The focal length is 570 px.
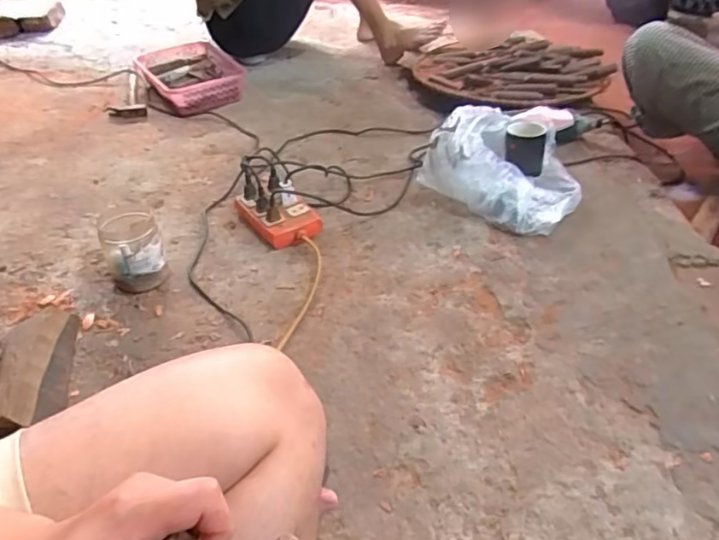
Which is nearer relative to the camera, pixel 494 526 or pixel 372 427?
pixel 494 526

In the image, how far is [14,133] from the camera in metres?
1.37

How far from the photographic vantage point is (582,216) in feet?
3.42

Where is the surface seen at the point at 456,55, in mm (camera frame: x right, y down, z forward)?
(266, -586, 1571)

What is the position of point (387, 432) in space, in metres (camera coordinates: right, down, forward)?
(0.036, 0.210, 0.742)

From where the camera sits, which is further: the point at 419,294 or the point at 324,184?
the point at 324,184

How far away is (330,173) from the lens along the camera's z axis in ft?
3.89

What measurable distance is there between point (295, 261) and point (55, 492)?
638 millimetres

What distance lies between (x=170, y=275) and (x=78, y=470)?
0.59 m

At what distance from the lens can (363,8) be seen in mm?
1599

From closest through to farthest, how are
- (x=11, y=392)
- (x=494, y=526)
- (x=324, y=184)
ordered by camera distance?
(x=494, y=526)
(x=11, y=392)
(x=324, y=184)

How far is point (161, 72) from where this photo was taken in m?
1.55

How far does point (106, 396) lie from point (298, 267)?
1.784 feet

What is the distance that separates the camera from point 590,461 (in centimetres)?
69.2

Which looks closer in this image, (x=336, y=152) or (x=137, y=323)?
(x=137, y=323)

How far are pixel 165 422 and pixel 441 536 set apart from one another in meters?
0.36

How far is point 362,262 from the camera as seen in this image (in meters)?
1.00

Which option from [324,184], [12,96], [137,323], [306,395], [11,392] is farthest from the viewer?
[12,96]

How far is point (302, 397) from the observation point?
0.51m

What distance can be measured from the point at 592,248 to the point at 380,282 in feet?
1.21

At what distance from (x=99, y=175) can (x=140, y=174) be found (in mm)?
84

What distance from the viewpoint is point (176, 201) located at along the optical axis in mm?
1159

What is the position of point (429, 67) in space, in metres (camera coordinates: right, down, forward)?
(0.184, -0.537, 1.519)
